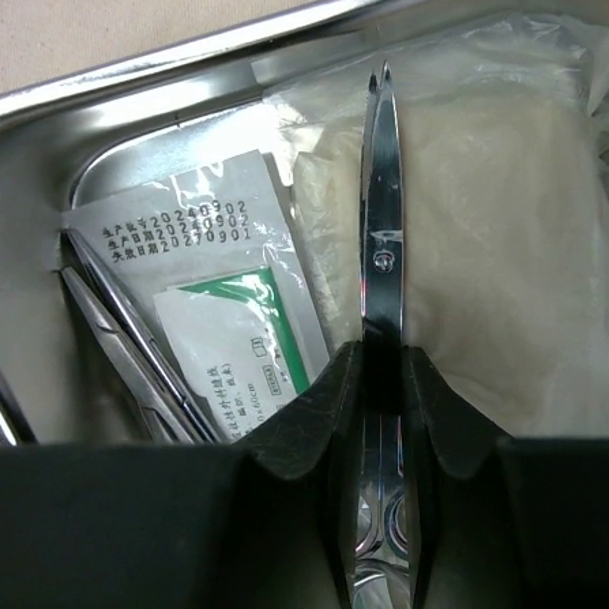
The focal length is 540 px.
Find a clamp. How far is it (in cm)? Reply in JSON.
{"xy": [380, 200], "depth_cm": 13.1}
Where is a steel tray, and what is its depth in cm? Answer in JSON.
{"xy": [157, 91], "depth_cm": 10.9}
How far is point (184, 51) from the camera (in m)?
0.097
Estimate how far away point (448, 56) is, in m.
0.124
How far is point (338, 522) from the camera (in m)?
0.082
